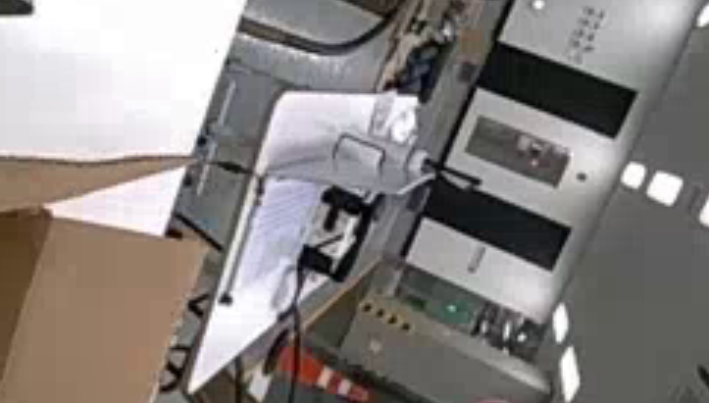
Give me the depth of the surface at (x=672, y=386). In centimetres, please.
Maybe 450.1 cm.
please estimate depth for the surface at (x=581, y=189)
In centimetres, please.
Roughly 951.3 cm.
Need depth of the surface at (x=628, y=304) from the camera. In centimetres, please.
Estimated at 646.2 cm.
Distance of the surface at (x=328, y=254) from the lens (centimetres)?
Close to 146.6 cm.
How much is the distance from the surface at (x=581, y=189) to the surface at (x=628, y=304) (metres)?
3.331 m or so.
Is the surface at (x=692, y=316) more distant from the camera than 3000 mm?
yes
